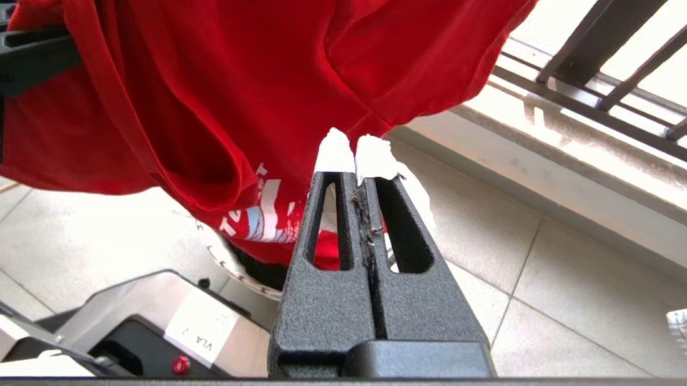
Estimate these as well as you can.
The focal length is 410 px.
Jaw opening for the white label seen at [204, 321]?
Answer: 10.4 cm
